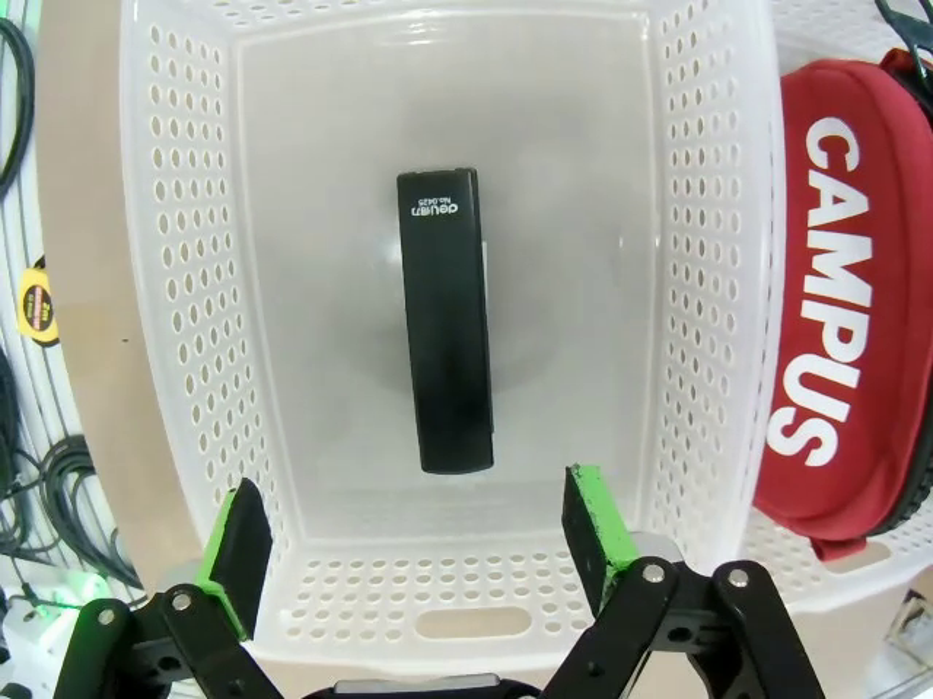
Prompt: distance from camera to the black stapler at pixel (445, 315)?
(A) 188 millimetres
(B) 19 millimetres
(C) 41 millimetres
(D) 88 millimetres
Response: A

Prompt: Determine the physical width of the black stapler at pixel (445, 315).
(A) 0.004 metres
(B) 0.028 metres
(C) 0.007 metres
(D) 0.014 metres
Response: B

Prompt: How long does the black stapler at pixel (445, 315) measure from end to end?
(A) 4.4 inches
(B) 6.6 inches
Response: A

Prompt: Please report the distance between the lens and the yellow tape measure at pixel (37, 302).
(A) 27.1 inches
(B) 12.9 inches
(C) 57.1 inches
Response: B

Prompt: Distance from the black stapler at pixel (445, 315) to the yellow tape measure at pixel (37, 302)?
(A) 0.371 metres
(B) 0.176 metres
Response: A

